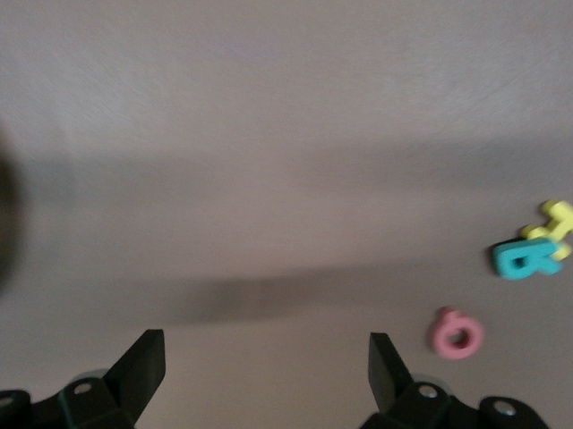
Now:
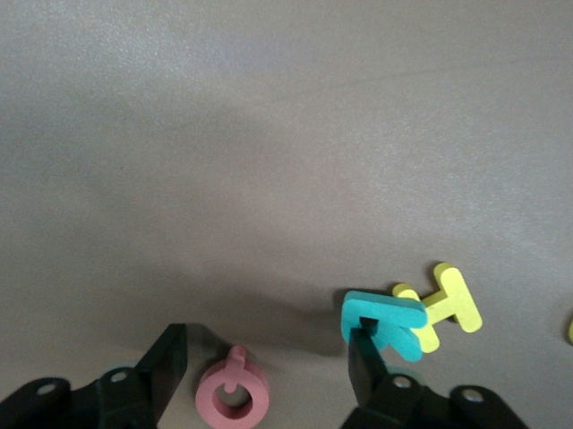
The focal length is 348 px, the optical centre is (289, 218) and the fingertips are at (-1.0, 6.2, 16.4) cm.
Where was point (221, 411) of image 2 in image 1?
[453, 347]
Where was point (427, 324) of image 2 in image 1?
[559, 247]
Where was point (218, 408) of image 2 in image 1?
[451, 346]
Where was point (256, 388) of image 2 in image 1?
[471, 325]
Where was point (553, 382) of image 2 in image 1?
out of view
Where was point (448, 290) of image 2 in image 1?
[564, 215]
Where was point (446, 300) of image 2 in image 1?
[564, 222]
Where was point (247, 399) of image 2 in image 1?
[466, 334]
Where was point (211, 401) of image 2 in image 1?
[444, 343]
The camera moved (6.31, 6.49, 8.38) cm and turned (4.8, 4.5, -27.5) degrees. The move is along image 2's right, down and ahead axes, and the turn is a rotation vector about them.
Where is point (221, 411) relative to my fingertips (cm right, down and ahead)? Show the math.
In image 1: (453, 347)
Lens distortion: small
With the camera's turn undone = (453, 347) rotated by (-4.8, -4.5, 27.5) degrees = (343, 433)
Parallax in x = 343 - 221 = 122 px
Pixels from centre = 343 - 289 = 54 px
Depth = (focal length × move right - pixels from centre × move ahead) / parallax = (348 × 6.31 - 54 × 8.38) / 122 = (2195.88 - 452.52) / 122 = 1743.36 / 122 = 14.3 cm
Right of the camera = (x - centre x) × depth / focal length = (221 - 289) × 14.3 / 348 = -2.8 cm
Down from the camera = (y - centre y) × depth / focal length = (411 - 218) × 14.3 / 348 = 7.9 cm
Offset = (right, down, depth) - fingertips = (-2.8, 7.9, 14.3) - (-1.0, 6.2, 16.4) = (-1.8, 1.7, -2.1) cm
If I closed now, would that point be between the fingertips? maybe
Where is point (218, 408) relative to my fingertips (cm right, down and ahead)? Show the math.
In image 1: (451, 346)
Lens distortion: small
With the camera's turn undone = (451, 346) rotated by (-4.8, -4.5, 27.5) degrees = (341, 431)
Parallax in x = 341 - 218 = 123 px
Pixels from centre = 341 - 289 = 52 px
Depth = (focal length × move right - pixels from centre × move ahead) / parallax = (348 × 6.31 - 52 × 8.38) / 123 = (2195.88 - 435.76) / 123 = 1760.12 / 123 = 14.3 cm
Right of the camera = (x - centre x) × depth / focal length = (218 - 289) × 14.3 / 348 = -2.9 cm
Down from the camera = (y - centre y) × depth / focal length = (408 - 218) × 14.3 / 348 = 7.8 cm
Offset = (right, down, depth) - fingertips = (-2.9, 7.8, 14.3) - (-1.0, 6.2, 16.4) = (-1.9, 1.6, -2.1) cm
If I closed now, would that point be between the fingertips? maybe
